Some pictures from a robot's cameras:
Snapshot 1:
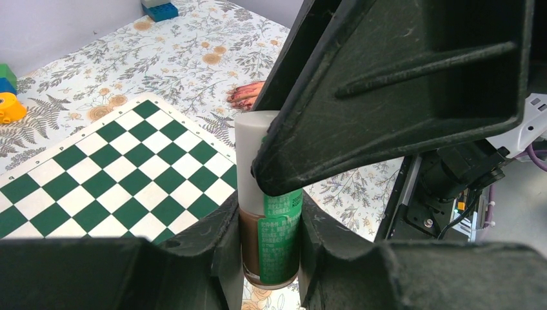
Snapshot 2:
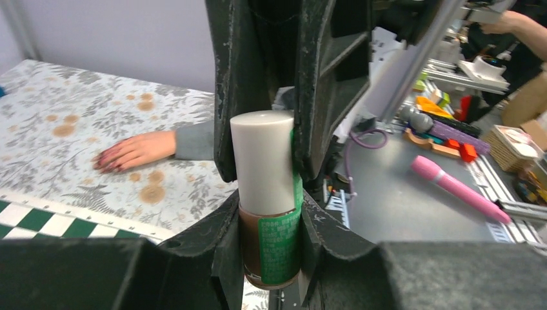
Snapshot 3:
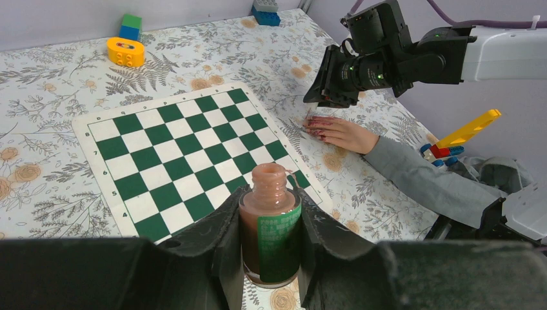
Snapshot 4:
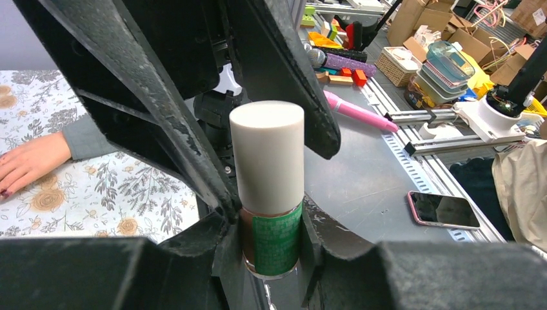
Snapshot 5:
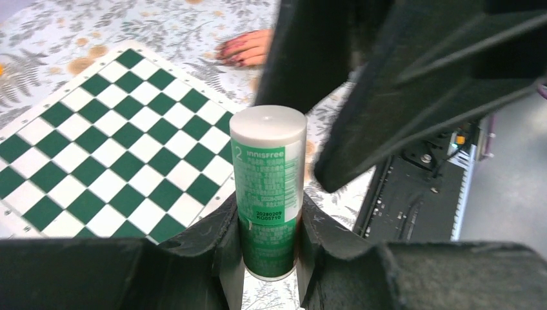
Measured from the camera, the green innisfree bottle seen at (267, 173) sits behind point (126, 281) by 4.6 centimetres.
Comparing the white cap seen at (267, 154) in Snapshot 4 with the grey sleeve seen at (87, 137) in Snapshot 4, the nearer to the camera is the white cap.
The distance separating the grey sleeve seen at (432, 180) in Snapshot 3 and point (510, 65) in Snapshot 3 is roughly 30.0 centimetres.
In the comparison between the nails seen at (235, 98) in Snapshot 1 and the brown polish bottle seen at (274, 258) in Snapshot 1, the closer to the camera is the brown polish bottle.
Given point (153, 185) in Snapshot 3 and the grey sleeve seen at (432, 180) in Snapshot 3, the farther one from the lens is the grey sleeve seen at (432, 180) in Snapshot 3.
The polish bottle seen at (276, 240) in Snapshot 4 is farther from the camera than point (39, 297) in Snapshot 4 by 4.9 centimetres.
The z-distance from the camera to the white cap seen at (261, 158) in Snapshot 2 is 8.7 centimetres.
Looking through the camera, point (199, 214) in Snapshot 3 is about 42.1 centimetres away.
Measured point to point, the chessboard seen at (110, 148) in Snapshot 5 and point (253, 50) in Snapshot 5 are 28.6 centimetres apart.
